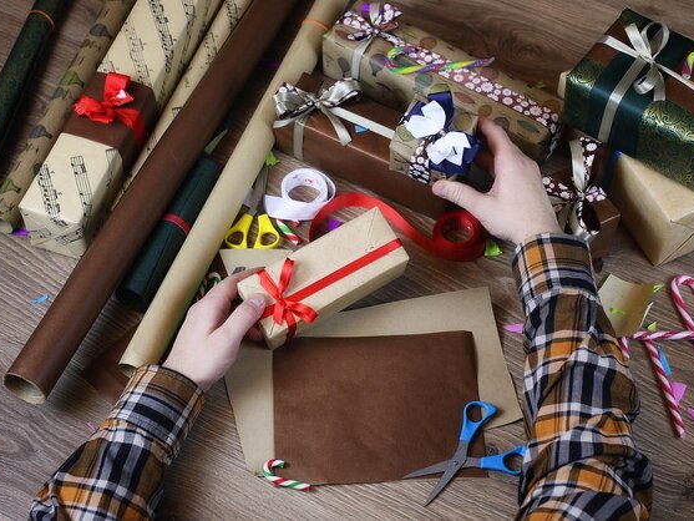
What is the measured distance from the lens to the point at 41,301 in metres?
1.32

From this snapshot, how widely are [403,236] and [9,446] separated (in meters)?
0.65

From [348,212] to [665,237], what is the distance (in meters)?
0.48

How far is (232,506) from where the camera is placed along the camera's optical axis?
1163 millimetres

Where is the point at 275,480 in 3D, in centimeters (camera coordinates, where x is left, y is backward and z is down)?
(10, -116, 29)

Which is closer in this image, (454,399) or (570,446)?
(570,446)

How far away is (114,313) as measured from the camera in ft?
4.32

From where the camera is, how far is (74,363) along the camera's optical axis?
1275 mm

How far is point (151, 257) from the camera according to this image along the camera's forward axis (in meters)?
1.30

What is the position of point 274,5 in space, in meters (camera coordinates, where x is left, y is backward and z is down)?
(0.12, -1.48, -0.43)

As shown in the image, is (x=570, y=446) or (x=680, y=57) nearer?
(x=570, y=446)

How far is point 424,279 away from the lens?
52.1 inches

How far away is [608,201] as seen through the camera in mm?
1274

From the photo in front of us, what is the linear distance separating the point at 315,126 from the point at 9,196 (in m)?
0.49

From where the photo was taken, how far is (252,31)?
1448 mm

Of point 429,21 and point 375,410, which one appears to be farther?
point 429,21

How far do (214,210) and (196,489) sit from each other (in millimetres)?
411

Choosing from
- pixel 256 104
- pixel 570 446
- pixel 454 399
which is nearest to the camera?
pixel 570 446

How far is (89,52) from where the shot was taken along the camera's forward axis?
4.81ft

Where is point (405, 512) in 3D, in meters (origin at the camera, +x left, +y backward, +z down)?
(-0.08, -1.16, 0.33)

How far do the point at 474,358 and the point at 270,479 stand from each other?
0.34m

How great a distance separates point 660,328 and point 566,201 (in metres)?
0.23

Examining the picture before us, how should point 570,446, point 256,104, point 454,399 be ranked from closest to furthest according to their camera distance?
1. point 570,446
2. point 454,399
3. point 256,104
